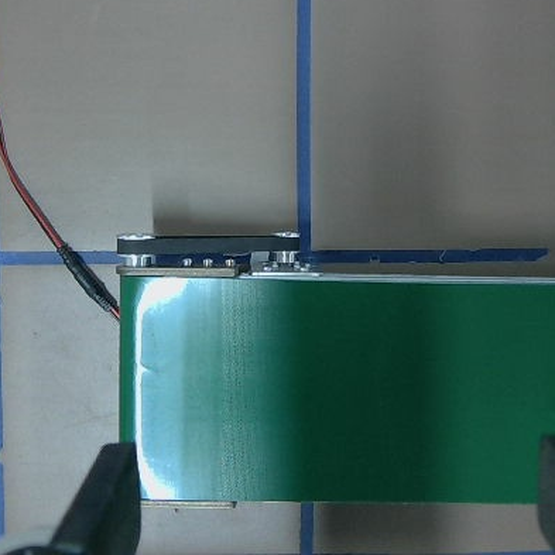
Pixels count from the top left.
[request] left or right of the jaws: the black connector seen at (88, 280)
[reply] Going by the photo, left.
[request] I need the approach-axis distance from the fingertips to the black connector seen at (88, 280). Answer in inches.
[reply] 13.2 in along the approach axis.
